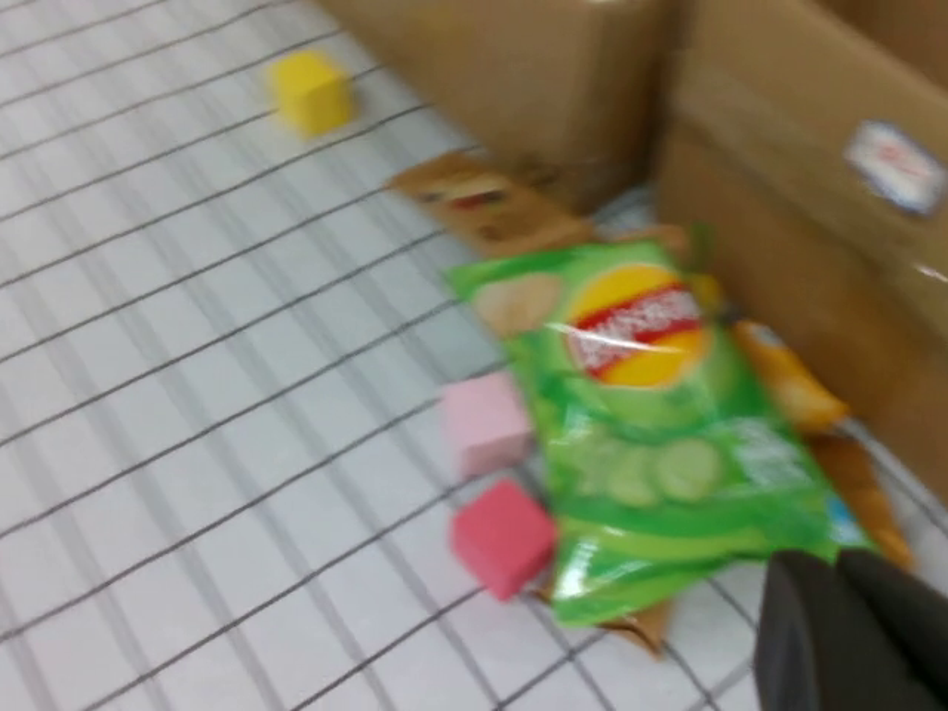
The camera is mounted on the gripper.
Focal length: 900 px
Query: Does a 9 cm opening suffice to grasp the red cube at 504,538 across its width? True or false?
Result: true
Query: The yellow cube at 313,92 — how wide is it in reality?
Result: 5.0 cm
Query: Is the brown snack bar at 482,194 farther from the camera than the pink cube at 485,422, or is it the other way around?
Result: the brown snack bar
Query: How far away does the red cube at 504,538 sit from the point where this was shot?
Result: 40.0 cm
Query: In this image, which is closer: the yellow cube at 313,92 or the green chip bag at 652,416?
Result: the green chip bag
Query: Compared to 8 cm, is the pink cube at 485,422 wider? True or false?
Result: false
